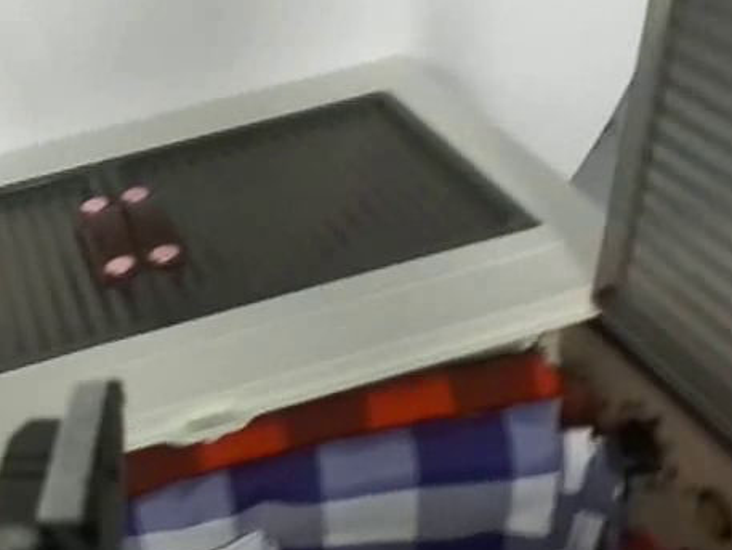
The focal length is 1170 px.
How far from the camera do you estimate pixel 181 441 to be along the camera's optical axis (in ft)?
1.678

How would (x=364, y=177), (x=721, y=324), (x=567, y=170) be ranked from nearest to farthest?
(x=721, y=324), (x=364, y=177), (x=567, y=170)

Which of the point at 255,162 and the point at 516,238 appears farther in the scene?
the point at 255,162

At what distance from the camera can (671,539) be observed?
0.565 m

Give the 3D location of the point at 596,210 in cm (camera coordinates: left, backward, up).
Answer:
(-11.4, -61.2, 3.2)

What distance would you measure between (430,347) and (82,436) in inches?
16.27

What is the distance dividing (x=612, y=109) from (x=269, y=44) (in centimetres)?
26.8

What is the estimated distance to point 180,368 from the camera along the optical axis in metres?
0.540

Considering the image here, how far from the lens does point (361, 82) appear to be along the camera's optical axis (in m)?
0.778

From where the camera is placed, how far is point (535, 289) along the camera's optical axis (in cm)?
56.6

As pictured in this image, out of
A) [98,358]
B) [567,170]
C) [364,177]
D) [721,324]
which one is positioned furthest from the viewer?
[567,170]

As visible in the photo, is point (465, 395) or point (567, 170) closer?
point (465, 395)

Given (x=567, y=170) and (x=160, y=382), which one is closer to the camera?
(x=160, y=382)

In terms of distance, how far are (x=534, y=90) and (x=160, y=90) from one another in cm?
26.8

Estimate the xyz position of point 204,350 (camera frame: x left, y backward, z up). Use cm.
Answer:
(7.7, -55.0, -3.6)

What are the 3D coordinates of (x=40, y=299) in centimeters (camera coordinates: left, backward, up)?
(17.2, -60.7, -1.3)

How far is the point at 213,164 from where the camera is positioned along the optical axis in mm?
718

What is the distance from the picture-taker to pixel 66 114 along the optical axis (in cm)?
74.4

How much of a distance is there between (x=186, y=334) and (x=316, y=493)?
0.097 m

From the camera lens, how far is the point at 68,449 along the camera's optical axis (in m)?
0.134

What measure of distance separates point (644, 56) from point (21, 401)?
0.310 meters

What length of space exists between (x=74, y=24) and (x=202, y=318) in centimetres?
24.9

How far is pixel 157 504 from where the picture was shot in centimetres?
53.2
